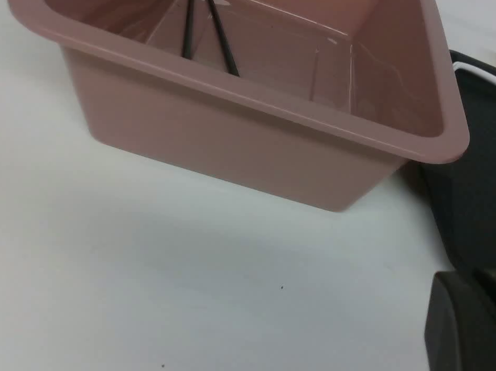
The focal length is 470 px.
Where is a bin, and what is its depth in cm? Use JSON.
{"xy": [235, 135], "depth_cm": 24.1}
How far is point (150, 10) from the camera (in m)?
0.36
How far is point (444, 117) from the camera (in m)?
0.24
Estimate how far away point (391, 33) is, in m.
0.37
